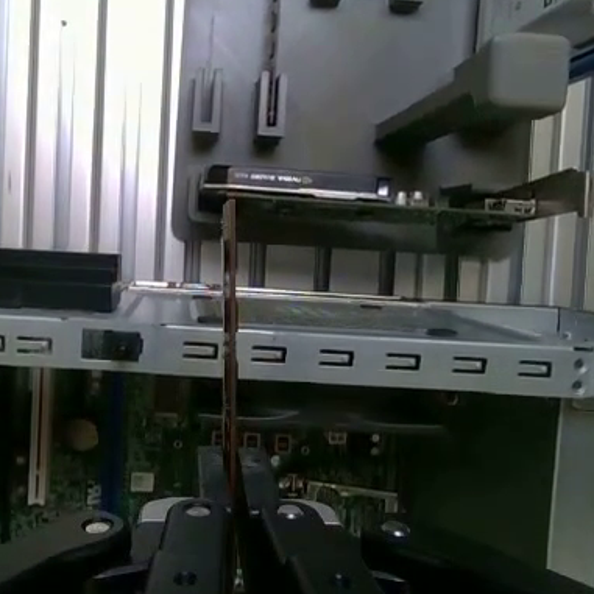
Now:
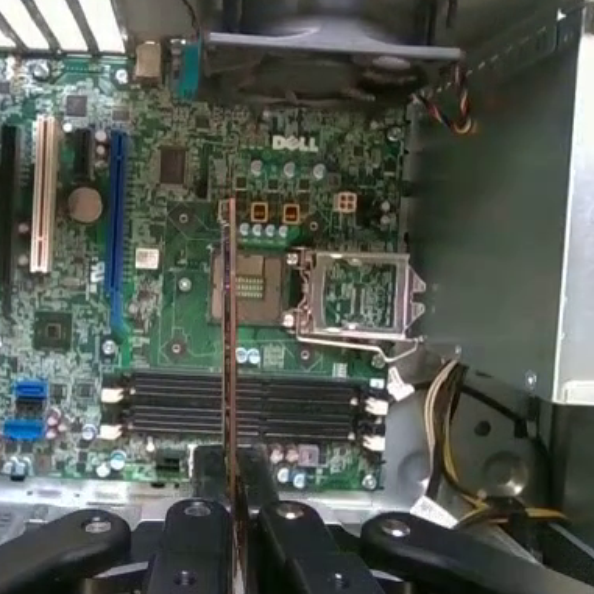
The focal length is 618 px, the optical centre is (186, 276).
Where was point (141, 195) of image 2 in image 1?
[136, 422]
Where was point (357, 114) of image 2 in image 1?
hidden
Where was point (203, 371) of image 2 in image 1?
hidden
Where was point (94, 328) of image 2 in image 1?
hidden
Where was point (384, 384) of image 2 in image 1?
out of view
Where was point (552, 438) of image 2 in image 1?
out of view
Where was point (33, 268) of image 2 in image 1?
[30, 501]
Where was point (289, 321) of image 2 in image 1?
hidden
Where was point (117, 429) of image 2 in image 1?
out of view
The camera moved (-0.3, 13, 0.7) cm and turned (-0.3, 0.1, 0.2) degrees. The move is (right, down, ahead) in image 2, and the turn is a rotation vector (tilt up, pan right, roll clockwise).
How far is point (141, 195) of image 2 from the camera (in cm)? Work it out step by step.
Match in image 1: (136, 422)
Lens distortion: small
Without the rotation = (136, 422) rotated by (0.3, -0.1, -0.2) degrees = (135, 419)
Disparity in y = 419 - 195 = 224 px
Pixels from centre = 419 - 276 = 143 px
Depth = (focal length × move down - pixels from centre × move ahead) / disparity = (618 × 13 - 143 × 0.7) / 224 = (8034 - 100.1) / 224 = 7933.9 / 224 = 35.4 cm
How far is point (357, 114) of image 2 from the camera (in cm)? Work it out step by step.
Match in image 1: hidden, so can't triangulate
Depth by eye ≈ 35.1 cm
